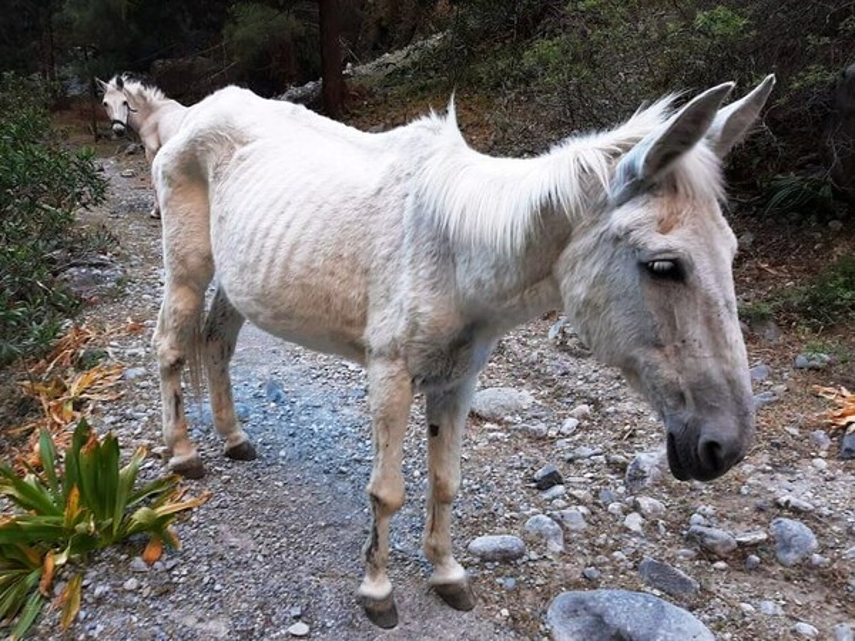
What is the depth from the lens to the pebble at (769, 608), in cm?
287.9
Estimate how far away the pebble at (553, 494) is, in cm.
367.4
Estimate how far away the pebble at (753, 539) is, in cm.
326.5
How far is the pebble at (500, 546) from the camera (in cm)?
320.5
